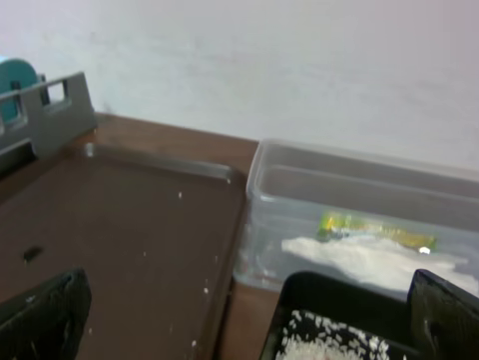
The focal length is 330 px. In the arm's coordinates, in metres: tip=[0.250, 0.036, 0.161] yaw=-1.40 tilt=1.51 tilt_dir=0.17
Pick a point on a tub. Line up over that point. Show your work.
Tub: pixel (397, 216)
Where the gripper would land: below the image
Error right in the image ≈ 0.192 m
Error up in the image ≈ 0.257 m
Image right, in the arm's axes = (cos(yaw), sin(yaw)) = (cos(-1.40), sin(-1.40)) = (0.170, -0.985)
Image up, in the arm's axes = (-sin(yaw), cos(yaw)) = (0.985, 0.170)
Move = error right × image right + error up × image up = 0.192 × (0.170, -0.985) + 0.257 × (0.985, 0.170) = (0.286, -0.145) m
New position = tip + move = (0.250, 0.036) + (0.286, -0.145) = (0.536, -0.109) m
Length of the move = √(0.286² + (-0.145)²) = 0.321 m
Lined up before moving (within 0.02 m)? 0.321 ≥ 0.02, so no
